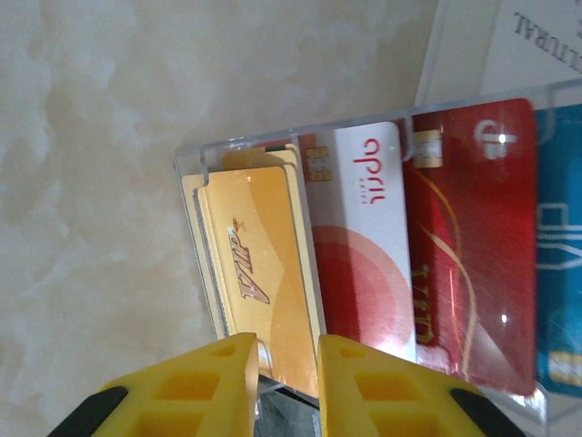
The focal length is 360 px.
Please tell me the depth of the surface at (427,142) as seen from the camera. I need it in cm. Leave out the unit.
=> 10.5
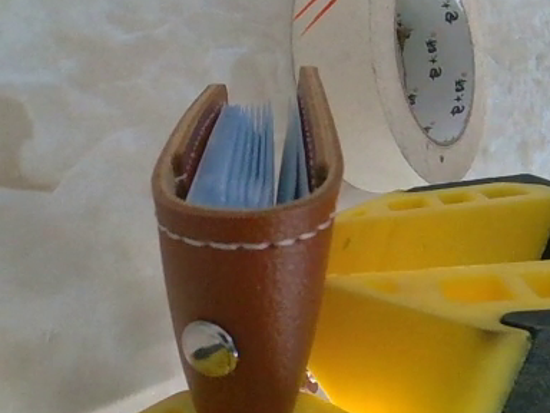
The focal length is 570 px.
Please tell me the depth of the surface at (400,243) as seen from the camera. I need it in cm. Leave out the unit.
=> 13.9
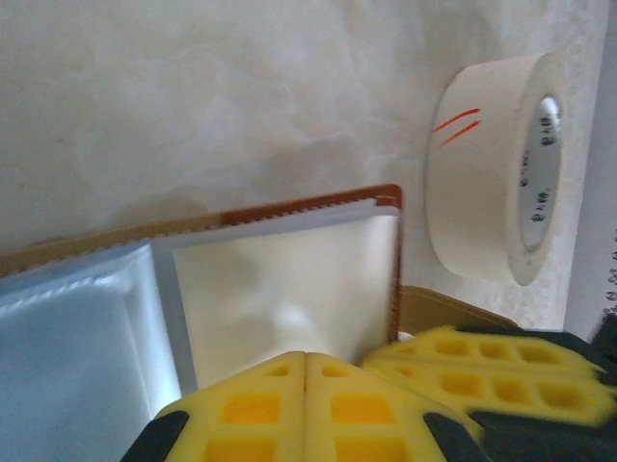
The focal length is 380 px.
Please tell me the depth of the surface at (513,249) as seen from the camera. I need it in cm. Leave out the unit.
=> 17.2
